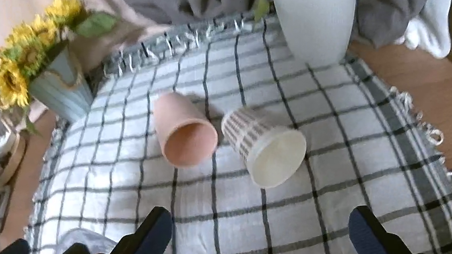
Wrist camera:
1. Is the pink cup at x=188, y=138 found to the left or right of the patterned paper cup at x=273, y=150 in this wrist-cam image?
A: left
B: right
A
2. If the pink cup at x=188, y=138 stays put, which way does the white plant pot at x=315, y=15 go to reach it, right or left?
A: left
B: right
A
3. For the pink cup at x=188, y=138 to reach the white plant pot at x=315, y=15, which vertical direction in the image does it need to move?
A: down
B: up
B
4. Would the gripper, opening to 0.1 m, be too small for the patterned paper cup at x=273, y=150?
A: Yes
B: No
B
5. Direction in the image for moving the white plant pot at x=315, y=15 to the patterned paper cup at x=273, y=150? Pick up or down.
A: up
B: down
B
